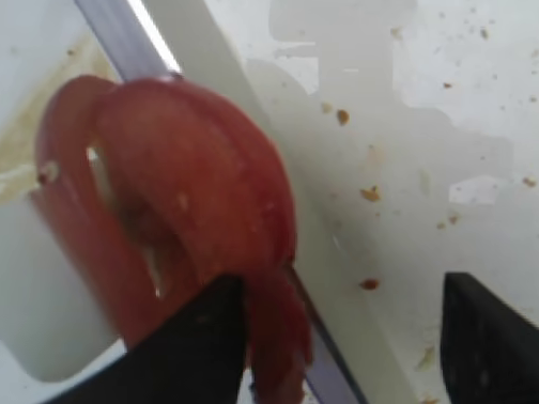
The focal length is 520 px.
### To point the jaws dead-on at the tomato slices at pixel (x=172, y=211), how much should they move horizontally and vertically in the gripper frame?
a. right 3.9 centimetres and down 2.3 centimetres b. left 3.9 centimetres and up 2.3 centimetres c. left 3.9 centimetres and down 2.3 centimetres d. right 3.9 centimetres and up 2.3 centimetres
b

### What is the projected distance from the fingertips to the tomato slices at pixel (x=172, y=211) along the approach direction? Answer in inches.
0.3 inches

